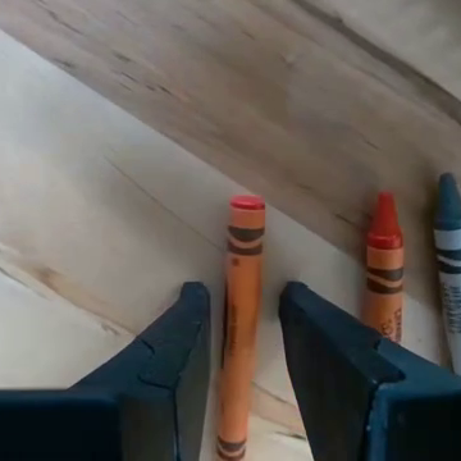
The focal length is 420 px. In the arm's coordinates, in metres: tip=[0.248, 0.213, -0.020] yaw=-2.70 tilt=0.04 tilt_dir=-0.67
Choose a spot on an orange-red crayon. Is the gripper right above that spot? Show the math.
Orange-red crayon: at (247, 215)
Spot straight below the gripper: (252, 300)
Gap right in the picture: about -0.003 m
Gap up in the picture: about 0.027 m
Picture right, in the arm's axes = (cos(yaw), sin(yaw)) = (cos(-2.70), sin(-2.70)) = (-0.904, -0.427)
Picture up, in the arm's axes = (-sin(yaw), cos(yaw)) = (0.427, -0.904)
Move = gap right * picture right + gap up * picture up = -0.003 * (-0.904, -0.427) + 0.027 * (0.427, -0.904) = (0.014, -0.023) m
New position = tip + move = (0.248, 0.213) + (0.014, -0.023) = (0.262, 0.190) m
Length of the move = sqrt(0.014^2 + (-0.023)^2) = 0.027 m
Lined up (within 0.02 m)? 0.027 >= 0.02, so no
